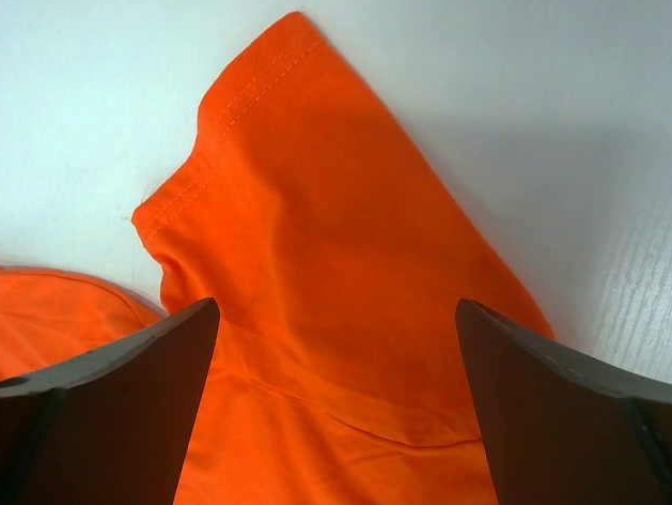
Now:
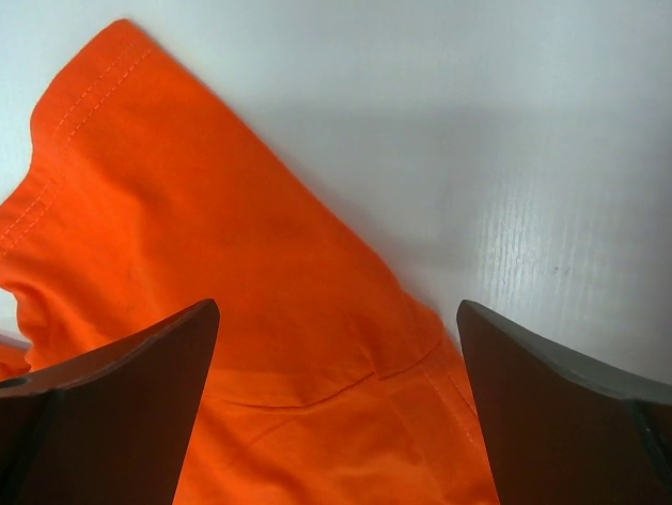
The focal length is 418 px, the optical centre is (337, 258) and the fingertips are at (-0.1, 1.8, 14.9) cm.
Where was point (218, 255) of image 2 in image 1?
[349, 263]
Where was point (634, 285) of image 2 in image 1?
out of view
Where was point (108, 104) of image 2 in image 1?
[268, 96]
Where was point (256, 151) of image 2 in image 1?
[408, 158]
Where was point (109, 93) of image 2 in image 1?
[271, 85]
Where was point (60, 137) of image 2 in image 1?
[220, 125]
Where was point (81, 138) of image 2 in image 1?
[239, 128]
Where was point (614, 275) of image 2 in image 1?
out of view
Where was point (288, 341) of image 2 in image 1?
[408, 372]
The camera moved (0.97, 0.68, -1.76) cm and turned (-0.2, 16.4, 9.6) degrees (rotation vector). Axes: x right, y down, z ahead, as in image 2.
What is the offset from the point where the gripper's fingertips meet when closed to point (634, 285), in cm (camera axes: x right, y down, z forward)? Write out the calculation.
In image 1: out of view, so can't triangulate
Depth ≈ 17.4 cm
Right of the camera = (x - centre x) · depth / focal length = (634 - 337) · 17.4 / 418 = 12.4 cm
Down from the camera = (y - centre y) · depth / focal length = (285 - 258) · 17.4 / 418 = 1.1 cm
Offset = (right, down, depth) - fingertips = (12.4, 1.1, 17.4) - (-0.1, 1.8, 14.9) = (12.5, -0.7, 2.5) cm
Would closing now pinch that exact spot? no
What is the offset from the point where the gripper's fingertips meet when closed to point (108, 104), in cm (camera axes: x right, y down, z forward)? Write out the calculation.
In image 1: (268, 96)
Lens distortion: small
Corrected for the turn = (268, 96) rotated by (0.2, -16.4, -9.6) degrees = (105, 103)
Disparity in x = 105 - 108 = -3 px, too small to triangulate
Depth ≈ 17.9 cm
Right of the camera = (x - centre x) · depth / focal length = (108 - 337) · 17.9 / 418 = -9.8 cm
Down from the camera = (y - centre y) · depth / focal length = (104 - 258) · 17.9 / 418 = -6.6 cm
Offset = (right, down, depth) - fingertips = (-9.8, -6.6, 17.9) - (-0.1, 1.8, 14.9) = (-9.7, -8.4, 3.0) cm
Would closing now pinch that exact spot? no
